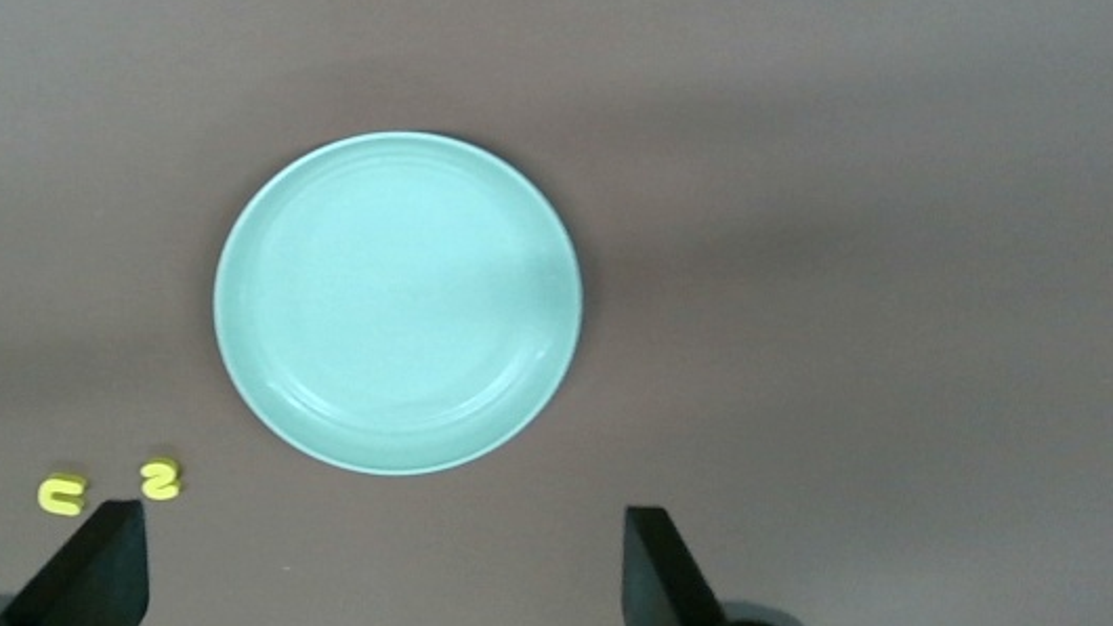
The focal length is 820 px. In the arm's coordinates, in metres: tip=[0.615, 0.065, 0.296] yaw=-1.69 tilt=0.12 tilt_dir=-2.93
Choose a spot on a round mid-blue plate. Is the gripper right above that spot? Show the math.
Round mid-blue plate: at (395, 299)
Going straight down, the gripper lands at: (399, 214)
Error right in the image ≈ -0.003 m
Error up in the image ≈ -0.049 m
Image right, in the arm's axes = (cos(yaw), sin(yaw)) = (cos(-1.69), sin(-1.69)) = (-0.119, -0.993)
Image up, in the arm's axes = (-sin(yaw), cos(yaw)) = (0.993, -0.119)
Move = error right * image right + error up * image up = -0.003 * (-0.119, -0.993) + (-0.049) * (0.993, -0.119) = (-0.048, 0.009) m
New position = tip + move = (0.615, 0.065) + (-0.048, 0.009) = (0.567, 0.074) m
Length of the move = sqrt((-0.048)^2 + 0.009^2) = 0.049 m
Lined up (within 0.02 m)? 0.049 >= 0.02, so no
